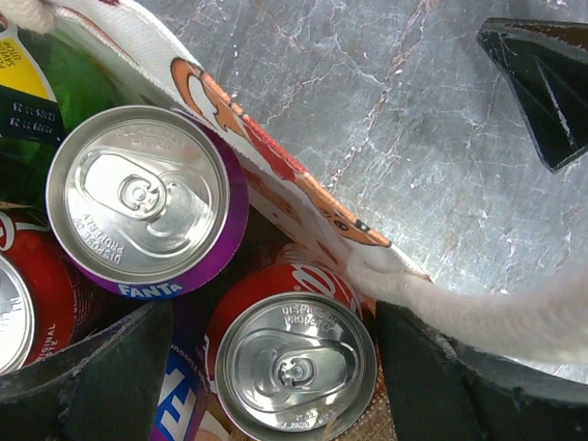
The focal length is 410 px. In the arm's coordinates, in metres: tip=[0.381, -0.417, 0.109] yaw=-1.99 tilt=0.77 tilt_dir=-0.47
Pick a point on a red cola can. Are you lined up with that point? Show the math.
Red cola can: at (297, 368)
Where the gripper would land if it went straight down: (271, 300)
Offset right in the image ~ 0.007 m
Offset up in the image ~ -0.019 m
Image right, in the arm's axes = (cos(yaw), sin(yaw)) = (cos(-1.99), sin(-1.99)) = (-0.407, -0.913)
Image up, in the arm's axes = (-sin(yaw), cos(yaw)) = (0.913, -0.407)
Move = offset right * image right + offset up * image up = 0.007 * (-0.407, -0.913) + (-0.019) * (0.913, -0.407) = (-0.020, 0.001) m
New position = tip + move = (0.381, -0.417) + (-0.020, 0.001) = (0.361, -0.416) m
Distance to move = sqrt((-0.020)**2 + 0.001**2) = 0.02002 m
Lined up (within 0.02 m)? 0.02002 >= 0.02, so no
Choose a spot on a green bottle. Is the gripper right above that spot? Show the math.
Green bottle: at (38, 99)
Where the gripper would land if it went straight down: (271, 300)
Offset right in the image ~ -0.070 m
Offset up in the image ~ 0.068 m
Image right, in the arm's axes = (cos(yaw), sin(yaw)) = (cos(-1.99), sin(-1.99)) = (-0.407, -0.913)
Image up, in the arm's axes = (-sin(yaw), cos(yaw)) = (0.913, -0.407)
Move = offset right * image right + offset up * image up = -0.070 * (-0.407, -0.913) + 0.068 * (0.913, -0.407) = (0.091, 0.036) m
New position = tip + move = (0.381, -0.417) + (0.091, 0.036) = (0.472, -0.381) m
Distance to move = sqrt(0.091**2 + 0.036**2) = 0.098 m
Lined up (within 0.02 m)? 0.098 >= 0.02, so no
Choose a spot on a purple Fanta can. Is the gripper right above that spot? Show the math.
Purple Fanta can: at (142, 197)
Where the gripper would land if it went straight down: (271, 300)
Offset right in the image ~ -0.038 m
Offset up in the image ~ 0.038 m
Image right, in the arm's axes = (cos(yaw), sin(yaw)) = (cos(-1.99), sin(-1.99)) = (-0.407, -0.913)
Image up, in the arm's axes = (-sin(yaw), cos(yaw)) = (0.913, -0.407)
Move = offset right * image right + offset up * image up = -0.038 * (-0.407, -0.913) + 0.038 * (0.913, -0.407) = (0.050, 0.019) m
New position = tip + move = (0.381, -0.417) + (0.050, 0.019) = (0.431, -0.398) m
Distance to move = sqrt(0.050**2 + 0.019**2) = 0.053 m
Lined up (within 0.02 m)? 0.053 >= 0.02, so no
